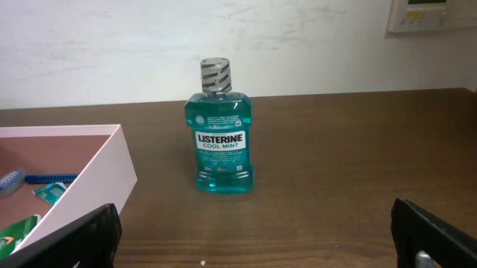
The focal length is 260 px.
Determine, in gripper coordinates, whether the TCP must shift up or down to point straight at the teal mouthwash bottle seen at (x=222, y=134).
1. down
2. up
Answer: 1
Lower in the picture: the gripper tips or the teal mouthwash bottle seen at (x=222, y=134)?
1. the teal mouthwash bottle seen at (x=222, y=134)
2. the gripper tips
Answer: 2
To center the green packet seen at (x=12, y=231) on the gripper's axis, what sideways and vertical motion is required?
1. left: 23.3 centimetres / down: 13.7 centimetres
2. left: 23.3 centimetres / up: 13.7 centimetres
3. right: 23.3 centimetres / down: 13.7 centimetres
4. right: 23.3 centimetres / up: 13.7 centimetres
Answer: 1
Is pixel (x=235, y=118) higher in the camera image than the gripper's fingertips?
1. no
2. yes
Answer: 2
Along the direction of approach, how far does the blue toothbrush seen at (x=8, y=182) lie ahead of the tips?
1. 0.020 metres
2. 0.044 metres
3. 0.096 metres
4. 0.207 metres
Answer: 4
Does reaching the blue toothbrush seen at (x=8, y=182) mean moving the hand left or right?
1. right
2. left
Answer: 2
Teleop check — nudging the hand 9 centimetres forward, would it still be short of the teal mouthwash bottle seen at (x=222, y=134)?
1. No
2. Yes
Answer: 2
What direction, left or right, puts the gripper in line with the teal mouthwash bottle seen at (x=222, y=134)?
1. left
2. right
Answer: 1
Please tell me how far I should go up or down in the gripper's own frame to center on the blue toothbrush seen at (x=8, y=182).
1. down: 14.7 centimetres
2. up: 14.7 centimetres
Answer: 1
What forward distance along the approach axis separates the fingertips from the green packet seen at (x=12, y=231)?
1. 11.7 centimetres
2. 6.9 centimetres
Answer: 1
